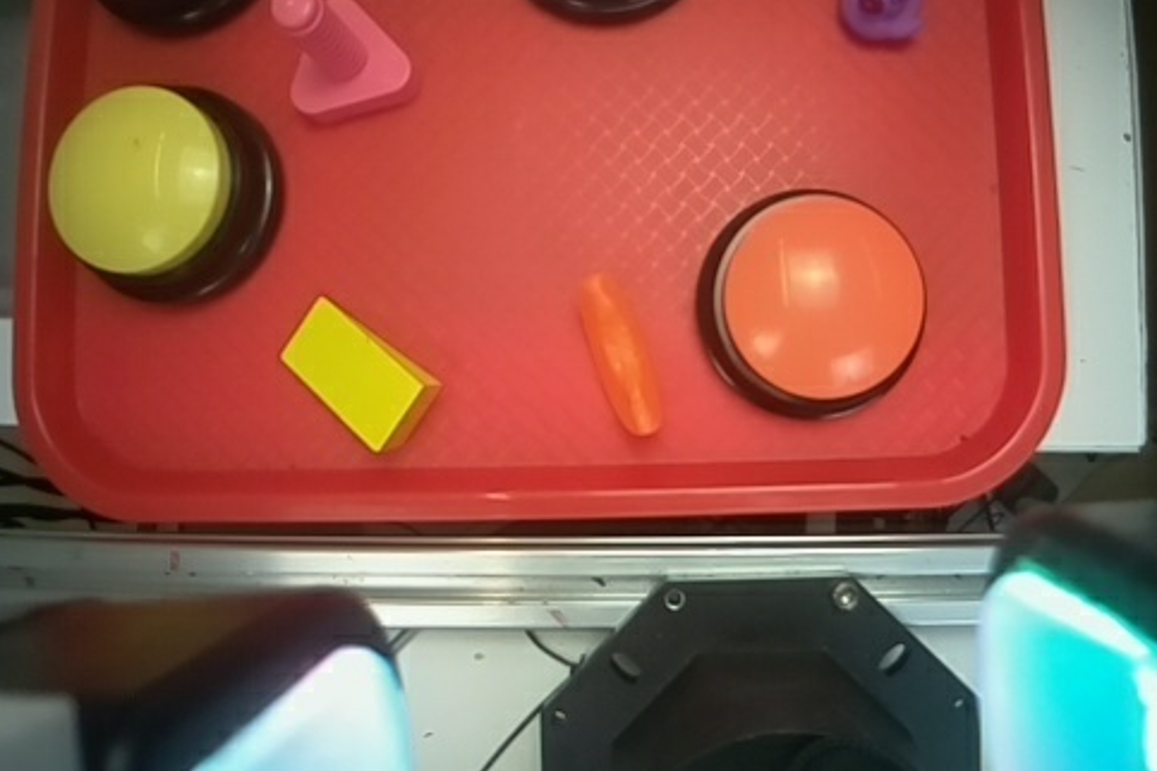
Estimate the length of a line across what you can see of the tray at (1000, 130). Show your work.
True size ≈ 40.9 cm
Edge pixels: (22, 156), (1050, 136)
Size in pixels = √((1050 - 22)² + (156 - 136)²) = 1028 px
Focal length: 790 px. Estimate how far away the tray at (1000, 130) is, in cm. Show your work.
Depth = focal length · true size / size in pixels = 790 · 40.9 / 1028 = 31.4 cm
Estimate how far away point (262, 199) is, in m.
0.30
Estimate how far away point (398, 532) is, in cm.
30.1
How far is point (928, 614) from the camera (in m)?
0.30
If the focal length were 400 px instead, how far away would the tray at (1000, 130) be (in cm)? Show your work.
Depth = focal length · true size / size in pixels = 400 · 40.9 / 1028 = 15.9 cm
